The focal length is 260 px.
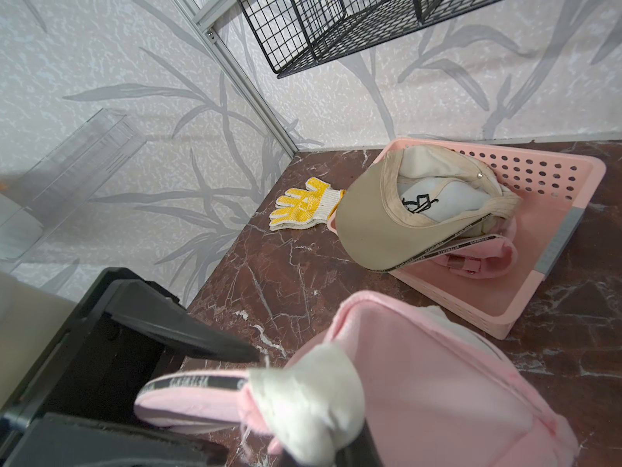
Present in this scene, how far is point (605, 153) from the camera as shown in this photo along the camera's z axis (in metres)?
0.338

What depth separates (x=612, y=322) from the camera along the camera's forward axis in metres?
0.250

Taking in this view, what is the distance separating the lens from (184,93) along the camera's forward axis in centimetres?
70.0

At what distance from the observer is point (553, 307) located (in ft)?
0.932

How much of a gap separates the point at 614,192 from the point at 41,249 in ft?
3.250

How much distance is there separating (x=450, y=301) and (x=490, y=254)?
8.2 cm

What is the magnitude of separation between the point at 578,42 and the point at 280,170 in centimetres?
74.6

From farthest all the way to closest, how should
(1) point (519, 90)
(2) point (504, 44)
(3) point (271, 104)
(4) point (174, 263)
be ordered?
(3) point (271, 104) > (4) point (174, 263) > (1) point (519, 90) > (2) point (504, 44)

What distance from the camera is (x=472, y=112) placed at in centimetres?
46.7

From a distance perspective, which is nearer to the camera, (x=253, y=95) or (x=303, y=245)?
(x=303, y=245)

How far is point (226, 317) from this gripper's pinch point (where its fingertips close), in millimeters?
566

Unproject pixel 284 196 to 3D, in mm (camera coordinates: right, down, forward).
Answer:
(-72, -95, 732)

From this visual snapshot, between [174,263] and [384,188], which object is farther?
[174,263]

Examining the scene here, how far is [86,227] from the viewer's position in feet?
2.044

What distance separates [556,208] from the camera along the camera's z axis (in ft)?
1.086

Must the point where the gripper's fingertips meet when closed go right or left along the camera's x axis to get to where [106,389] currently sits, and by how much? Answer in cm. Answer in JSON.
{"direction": "left", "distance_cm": 11.7}

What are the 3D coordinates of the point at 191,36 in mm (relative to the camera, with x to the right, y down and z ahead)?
(-301, -464, 686)

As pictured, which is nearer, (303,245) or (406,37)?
(406,37)

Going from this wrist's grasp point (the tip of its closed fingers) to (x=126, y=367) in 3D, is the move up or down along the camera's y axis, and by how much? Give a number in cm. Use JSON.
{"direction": "down", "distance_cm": 2.2}

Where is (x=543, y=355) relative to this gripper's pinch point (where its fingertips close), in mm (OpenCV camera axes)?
(247, 73, 173)

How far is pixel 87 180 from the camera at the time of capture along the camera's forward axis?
0.607 metres

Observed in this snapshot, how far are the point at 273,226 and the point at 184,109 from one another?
365 mm

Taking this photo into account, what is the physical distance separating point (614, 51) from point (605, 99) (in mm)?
60

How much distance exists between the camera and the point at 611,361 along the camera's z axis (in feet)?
0.779

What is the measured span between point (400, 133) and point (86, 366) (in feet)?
2.064

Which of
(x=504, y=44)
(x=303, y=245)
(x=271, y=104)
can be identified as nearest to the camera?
(x=504, y=44)

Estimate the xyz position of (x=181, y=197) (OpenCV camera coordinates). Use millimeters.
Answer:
(-348, -90, 736)
